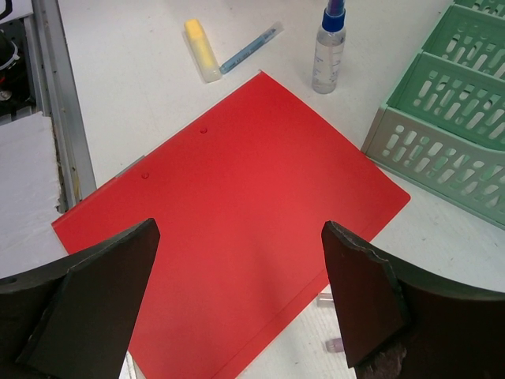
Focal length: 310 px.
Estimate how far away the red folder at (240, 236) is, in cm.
34.7
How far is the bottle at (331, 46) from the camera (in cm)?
34.4
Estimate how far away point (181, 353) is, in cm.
28.4
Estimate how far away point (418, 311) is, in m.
0.066
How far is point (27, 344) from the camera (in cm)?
6.4
